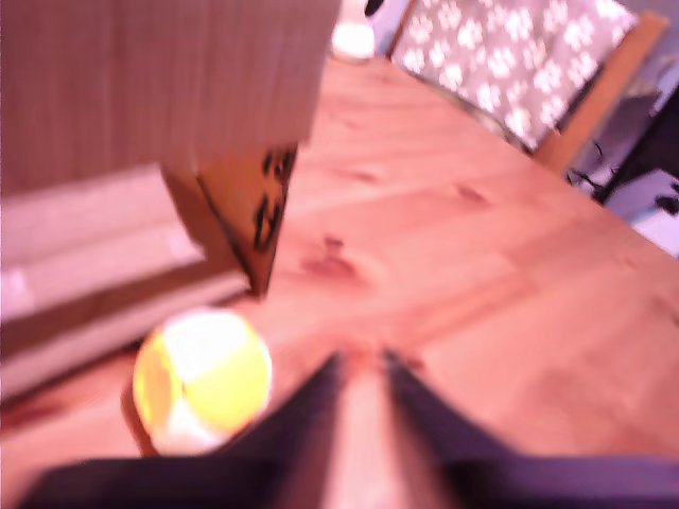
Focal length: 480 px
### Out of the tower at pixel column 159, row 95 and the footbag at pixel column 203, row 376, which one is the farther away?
footbag

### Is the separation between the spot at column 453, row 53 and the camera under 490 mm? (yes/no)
No

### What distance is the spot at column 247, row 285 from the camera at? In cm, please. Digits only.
27.6

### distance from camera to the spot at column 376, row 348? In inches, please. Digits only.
11.0

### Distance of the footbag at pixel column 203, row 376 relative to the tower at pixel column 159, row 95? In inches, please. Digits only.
4.1

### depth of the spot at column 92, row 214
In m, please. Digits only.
0.243

